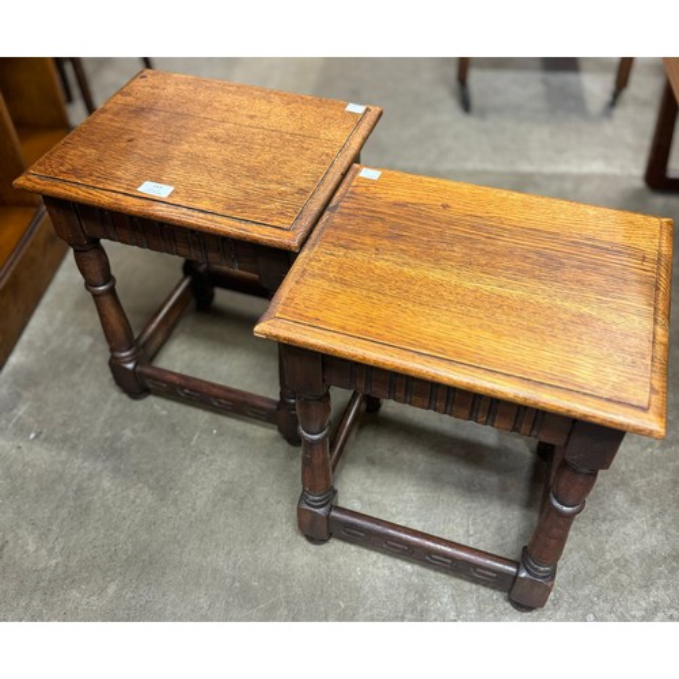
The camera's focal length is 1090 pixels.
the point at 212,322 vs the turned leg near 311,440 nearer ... turned leg near 311,440
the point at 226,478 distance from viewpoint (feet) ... 4.9
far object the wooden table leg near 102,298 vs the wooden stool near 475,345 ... wooden table leg
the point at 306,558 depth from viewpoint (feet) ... 4.6
